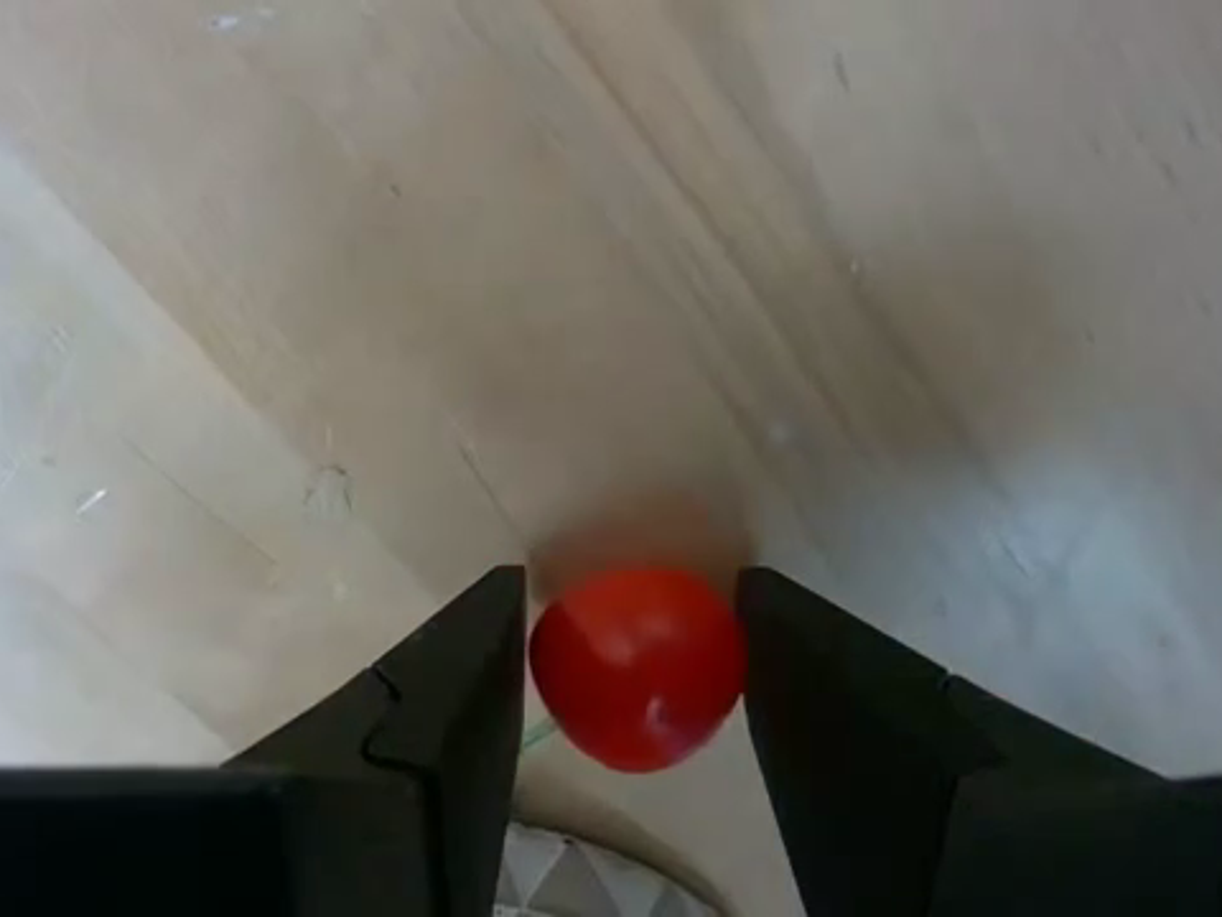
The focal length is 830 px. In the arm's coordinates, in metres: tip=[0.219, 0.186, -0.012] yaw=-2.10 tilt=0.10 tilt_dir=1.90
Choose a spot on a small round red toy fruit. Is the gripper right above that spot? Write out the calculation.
Small round red toy fruit: at (635, 638)
Where the gripper would land: (648, 610)
Error right in the image ≈ -0.001 m
Error up in the image ≈ 0.006 m, after correcting for the viewing angle (in raw pixels, the point is below the landing spot)
Image right, in the arm's axes = (cos(yaw), sin(yaw)) = (cos(-2.10), sin(-2.10)) = (-0.505, -0.863)
Image up, in the arm's axes = (-sin(yaw), cos(yaw)) = (0.863, -0.505)
Move = error right · image right + error up · image up = -0.001 · (-0.505, -0.863) + 0.006 · (0.863, -0.505) = (0.006, -0.002) m
Goal = tip + move = (0.219, 0.186) + (0.006, -0.002) = (0.225, 0.184) m
Length of the move = √(0.006² + (-0.002)²) = 0.006 m
Lined up (within 0.02 m)? 0.006 < 0.02, so yes
